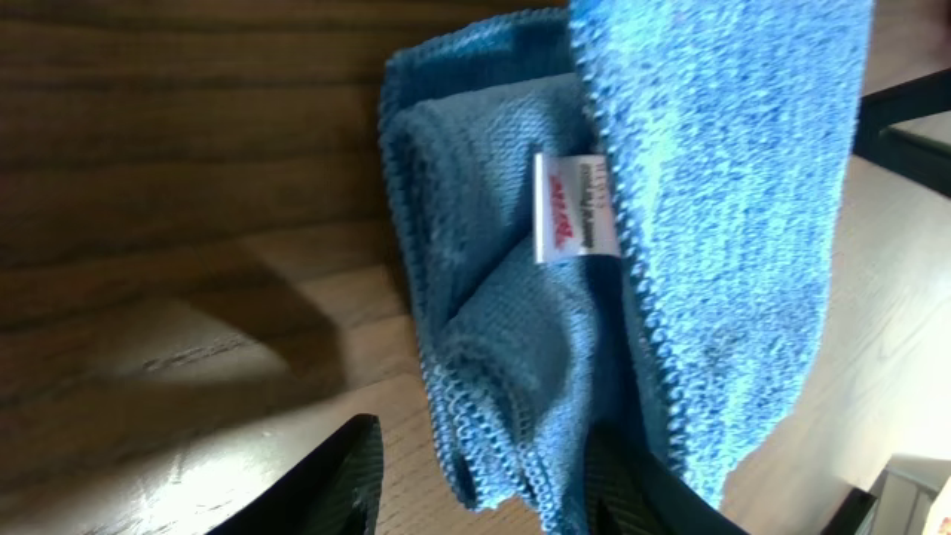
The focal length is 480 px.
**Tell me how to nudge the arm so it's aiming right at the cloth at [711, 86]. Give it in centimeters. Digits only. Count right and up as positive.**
(+5.5, +6.1)

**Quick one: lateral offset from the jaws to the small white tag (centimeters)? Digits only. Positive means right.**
+2.0

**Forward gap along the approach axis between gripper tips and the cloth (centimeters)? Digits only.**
4.8

